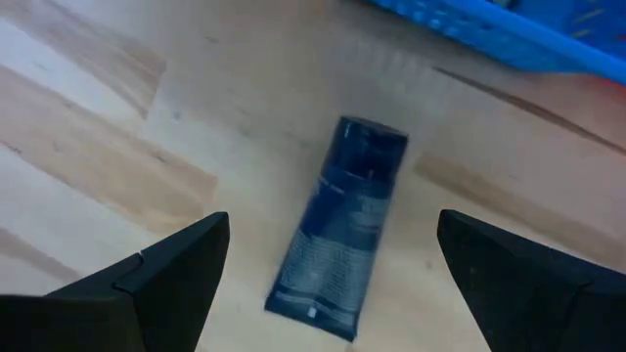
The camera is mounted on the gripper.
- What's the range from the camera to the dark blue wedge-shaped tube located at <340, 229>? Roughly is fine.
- around 5 in
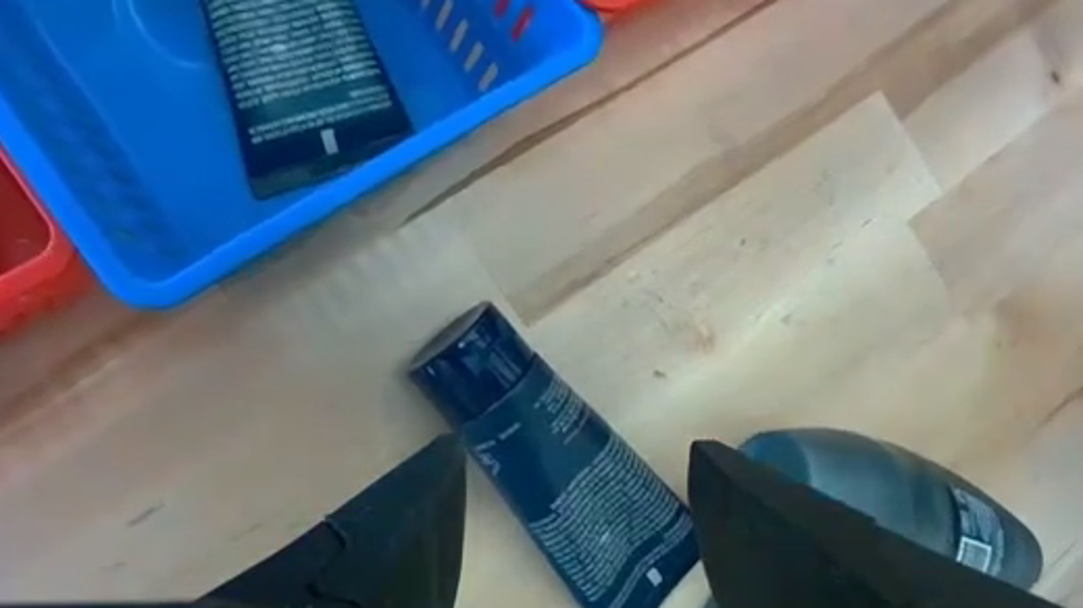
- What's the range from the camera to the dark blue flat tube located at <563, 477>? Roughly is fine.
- around 7 in
